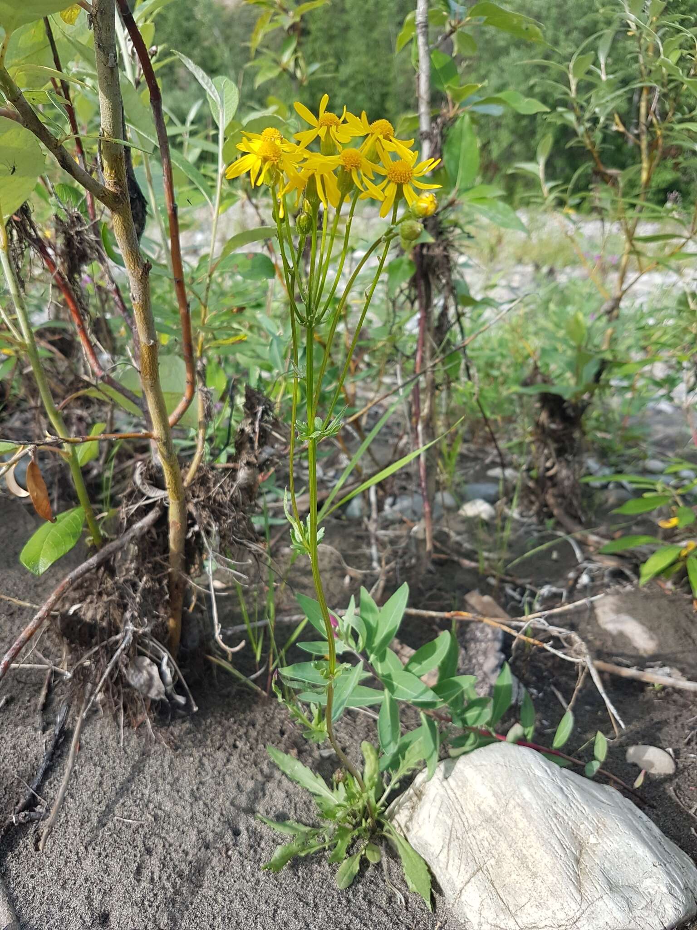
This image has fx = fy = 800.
**Could you check if the fallen branch @ (65,777) is closer to the camera than 90 centimetres? Reply YES or NO.**
YES.

**Which one's nearer, the flowering plant @ (315,317) or the green leaf @ (390,472)?**
The flowering plant, I think.

**How far does the camera sit from the reddish stem @ (82,324), in cm?**
About 53.8 centimetres.

**Depth to point (102,774), please. In cm, please.**
It's 53.6 centimetres away.

**The white rock @ (625,624) vs the green flower stem @ (360,317), which is nearer the lens?**
The closer one is the green flower stem.

**Camera-to-point (195,735) range, in cm?**
Point (195,735) sits about 56.8 centimetres away.

**What's the z-distance of point (671,712) from the camera, in cm?**
Around 61.8 centimetres.

